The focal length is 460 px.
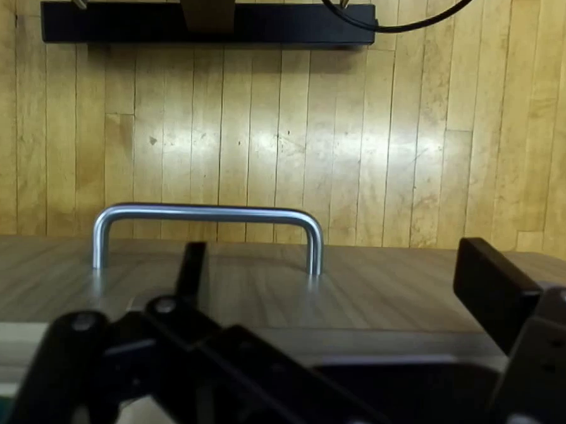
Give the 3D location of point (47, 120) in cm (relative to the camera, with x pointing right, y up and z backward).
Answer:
(-44.5, 17.3, -84.2)

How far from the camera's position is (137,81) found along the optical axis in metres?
0.862

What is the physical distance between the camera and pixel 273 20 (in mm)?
824

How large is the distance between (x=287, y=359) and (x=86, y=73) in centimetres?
89.1

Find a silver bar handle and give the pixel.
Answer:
[209,213]

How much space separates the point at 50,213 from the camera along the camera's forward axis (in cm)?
85.6

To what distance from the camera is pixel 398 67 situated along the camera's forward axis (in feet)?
3.060

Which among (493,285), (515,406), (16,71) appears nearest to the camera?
(515,406)

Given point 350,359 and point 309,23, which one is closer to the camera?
point 350,359

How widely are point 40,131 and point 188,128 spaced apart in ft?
0.912

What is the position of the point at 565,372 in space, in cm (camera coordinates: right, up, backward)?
(5.2, -3.0, -9.1)

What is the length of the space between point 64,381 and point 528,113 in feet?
3.494

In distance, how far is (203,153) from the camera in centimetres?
89.3

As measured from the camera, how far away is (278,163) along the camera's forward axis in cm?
91.7

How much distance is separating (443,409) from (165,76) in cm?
87.3

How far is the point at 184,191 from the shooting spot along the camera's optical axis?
89.3cm

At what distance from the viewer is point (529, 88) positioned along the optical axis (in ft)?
3.195

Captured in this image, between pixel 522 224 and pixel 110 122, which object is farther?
pixel 522 224
